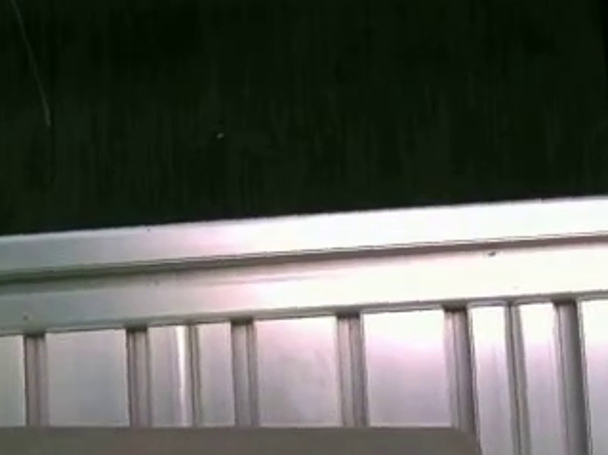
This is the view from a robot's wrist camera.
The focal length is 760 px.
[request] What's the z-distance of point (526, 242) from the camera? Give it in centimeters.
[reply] about 27.3 cm
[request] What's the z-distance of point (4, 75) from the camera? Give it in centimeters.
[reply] about 110.6 cm
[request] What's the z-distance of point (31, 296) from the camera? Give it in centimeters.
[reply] about 27.8 cm
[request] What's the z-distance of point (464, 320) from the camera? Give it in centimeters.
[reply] about 27.2 cm
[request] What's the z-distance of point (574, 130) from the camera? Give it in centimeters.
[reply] about 104.4 cm
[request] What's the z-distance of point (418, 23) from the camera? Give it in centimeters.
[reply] about 107.6 cm
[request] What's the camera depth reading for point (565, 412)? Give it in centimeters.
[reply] about 26.5 cm
